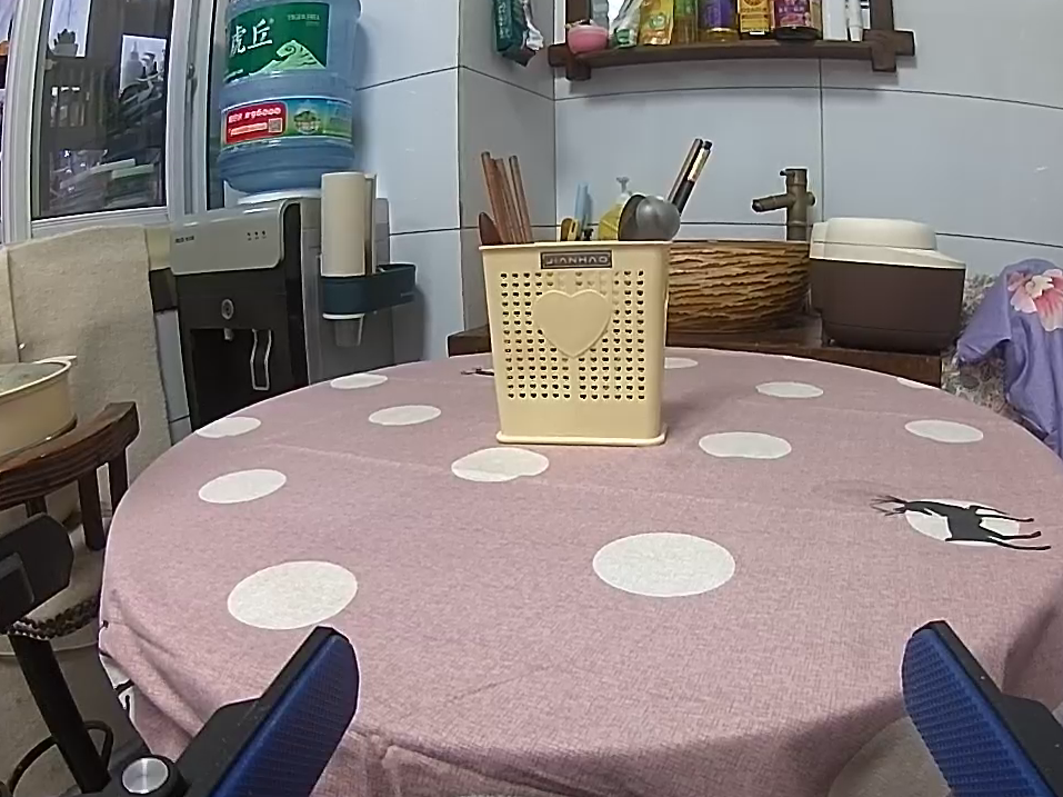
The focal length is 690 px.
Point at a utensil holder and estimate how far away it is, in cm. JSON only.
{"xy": [574, 317], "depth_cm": 50.5}
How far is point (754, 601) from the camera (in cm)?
30.5
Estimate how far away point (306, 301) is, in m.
1.000
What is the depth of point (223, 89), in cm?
94.5
